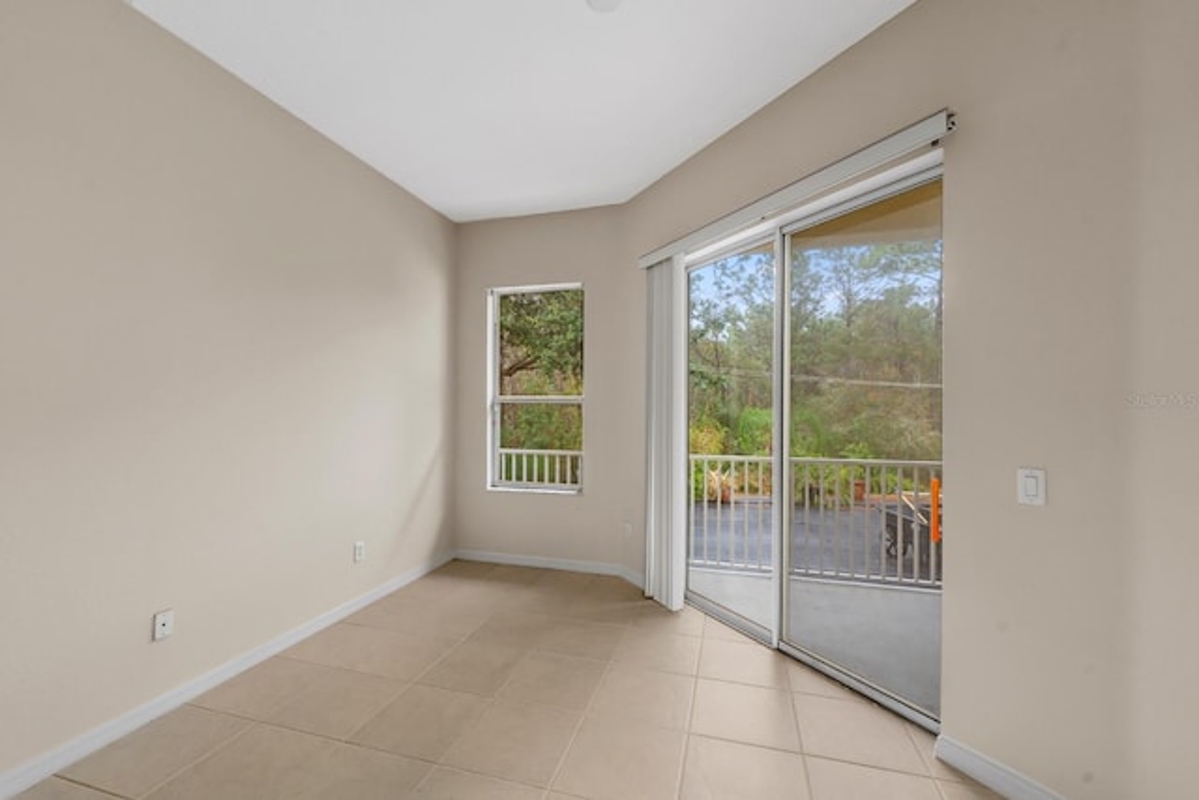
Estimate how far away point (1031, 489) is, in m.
1.52
